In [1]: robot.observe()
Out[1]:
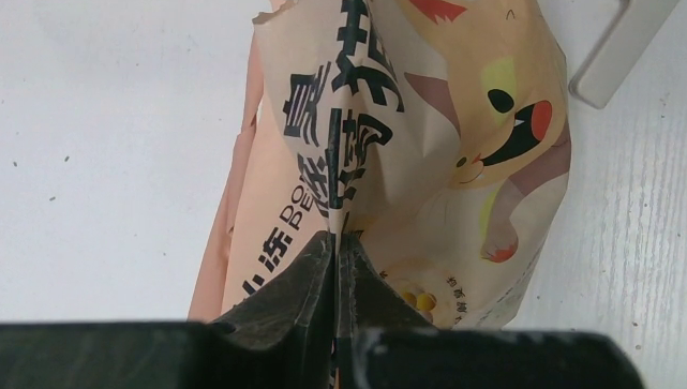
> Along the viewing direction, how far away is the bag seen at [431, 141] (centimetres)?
15 cm
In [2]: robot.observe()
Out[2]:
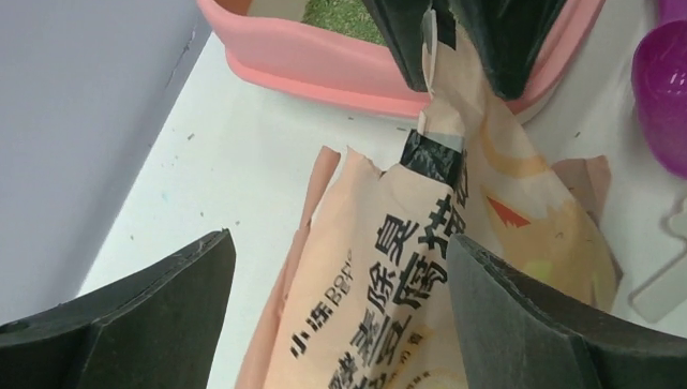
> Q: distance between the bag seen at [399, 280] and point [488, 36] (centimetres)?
11 cm
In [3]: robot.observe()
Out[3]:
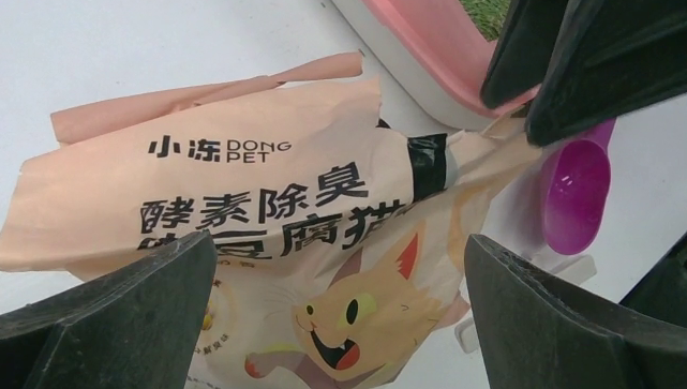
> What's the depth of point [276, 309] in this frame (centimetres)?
22 cm
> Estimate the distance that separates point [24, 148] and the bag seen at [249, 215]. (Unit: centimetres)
26 cm
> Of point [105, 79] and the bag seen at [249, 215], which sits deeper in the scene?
point [105, 79]
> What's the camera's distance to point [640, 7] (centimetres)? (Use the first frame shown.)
23 cm
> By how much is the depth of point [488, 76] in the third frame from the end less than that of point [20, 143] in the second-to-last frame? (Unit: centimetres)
39 cm
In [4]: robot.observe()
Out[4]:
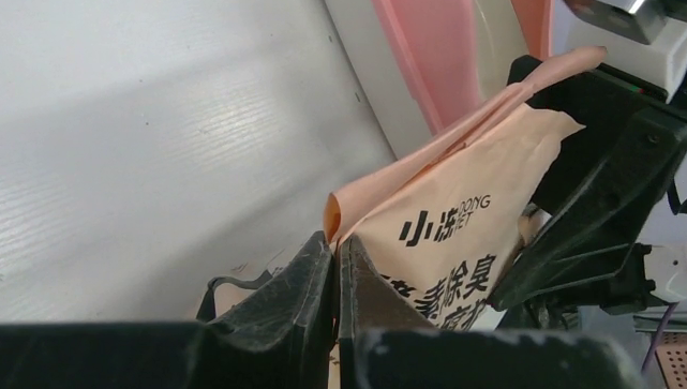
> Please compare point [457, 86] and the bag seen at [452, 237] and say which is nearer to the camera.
the bag seen at [452, 237]
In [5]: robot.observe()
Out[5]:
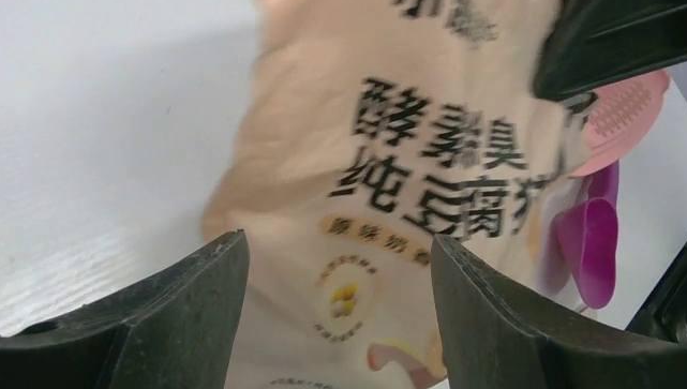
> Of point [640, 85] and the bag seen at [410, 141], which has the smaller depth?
the bag seen at [410, 141]
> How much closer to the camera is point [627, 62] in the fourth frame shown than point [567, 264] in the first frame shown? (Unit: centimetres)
5 cm
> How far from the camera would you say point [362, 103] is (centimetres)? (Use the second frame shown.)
38 cm
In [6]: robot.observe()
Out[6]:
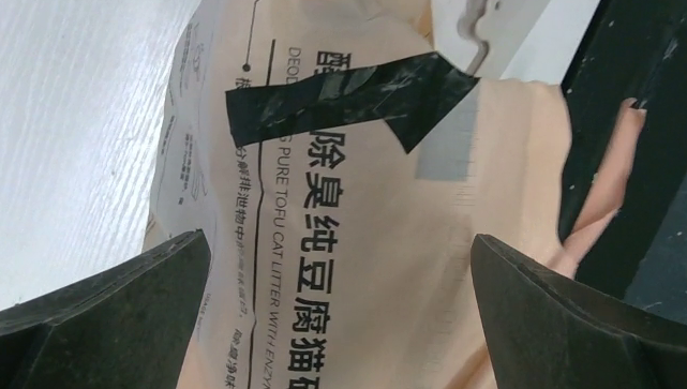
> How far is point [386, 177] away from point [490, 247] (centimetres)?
4 cm
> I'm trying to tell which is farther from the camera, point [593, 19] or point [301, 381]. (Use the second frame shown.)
point [593, 19]
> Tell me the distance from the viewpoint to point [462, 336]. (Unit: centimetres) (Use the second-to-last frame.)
10 cm
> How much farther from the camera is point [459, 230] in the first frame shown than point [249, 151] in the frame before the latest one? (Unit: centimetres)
3 cm
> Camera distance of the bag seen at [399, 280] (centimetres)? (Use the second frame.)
21 cm
